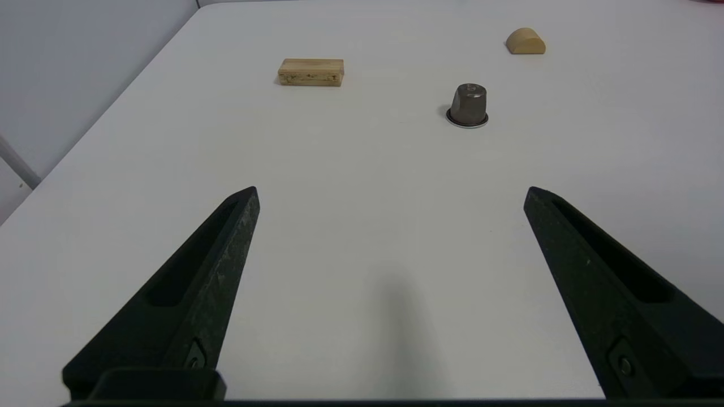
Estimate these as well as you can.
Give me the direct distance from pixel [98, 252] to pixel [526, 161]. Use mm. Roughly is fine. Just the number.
297
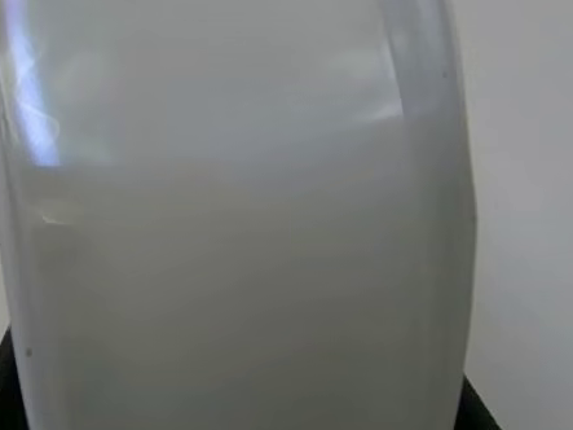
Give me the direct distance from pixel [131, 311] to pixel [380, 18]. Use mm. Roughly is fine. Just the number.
30
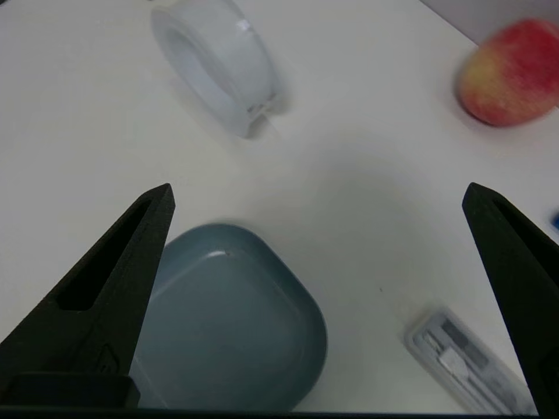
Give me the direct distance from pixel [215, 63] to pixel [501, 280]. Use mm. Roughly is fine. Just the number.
204
